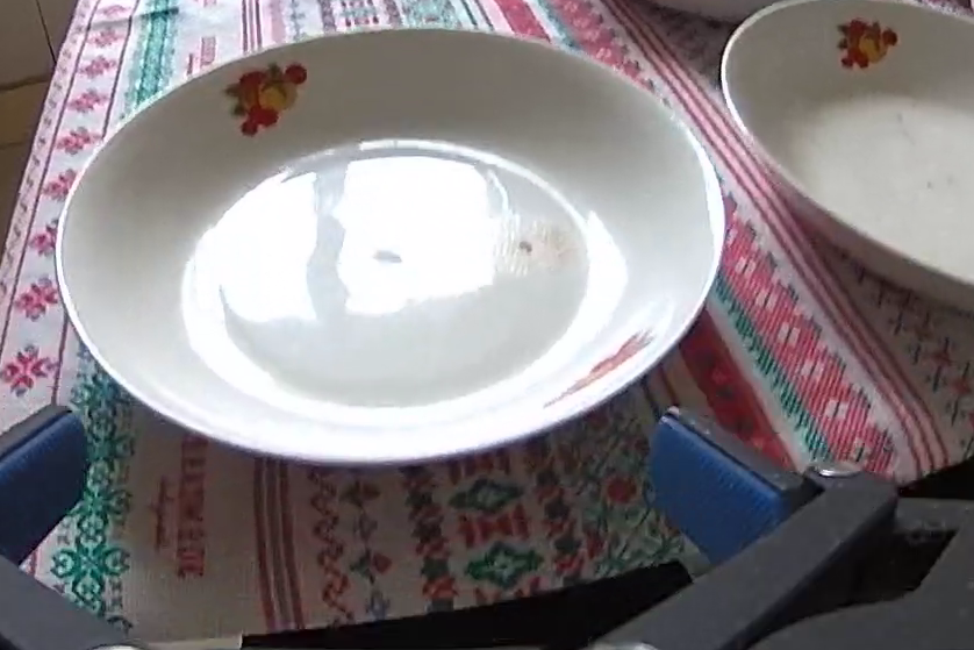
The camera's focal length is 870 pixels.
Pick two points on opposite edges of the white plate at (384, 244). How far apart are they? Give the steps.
Real span ≈ 17.2 cm
Edge pixels: (58, 247), (721, 247)
Span in the image = 721 - 58 = 663 px
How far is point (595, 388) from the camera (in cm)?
17.7
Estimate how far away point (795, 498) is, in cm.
9.2
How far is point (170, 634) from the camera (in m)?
0.167
